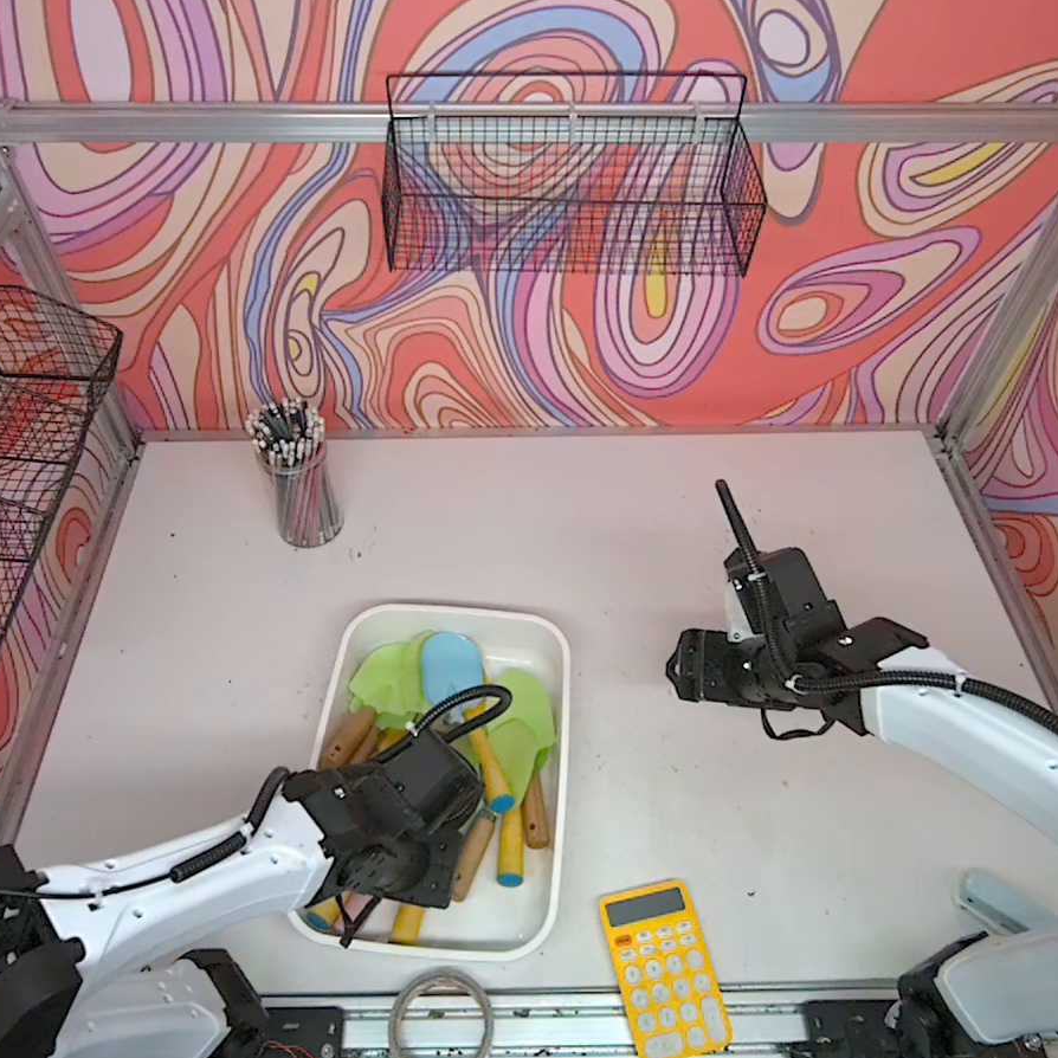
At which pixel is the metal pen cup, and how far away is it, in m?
(288, 434), 0.973 m
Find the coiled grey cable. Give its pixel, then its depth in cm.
(400, 993), 76.7 cm
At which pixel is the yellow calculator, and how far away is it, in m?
(673, 1005), 0.766 m
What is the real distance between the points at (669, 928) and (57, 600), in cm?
81.5
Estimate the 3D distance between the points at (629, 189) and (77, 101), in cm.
59.7
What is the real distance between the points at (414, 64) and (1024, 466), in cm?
89.0
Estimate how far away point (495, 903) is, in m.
0.825
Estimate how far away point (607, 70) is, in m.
0.902
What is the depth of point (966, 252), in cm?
105.3
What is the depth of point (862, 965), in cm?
79.6
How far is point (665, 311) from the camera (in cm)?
112.2
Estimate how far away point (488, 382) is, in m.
1.211
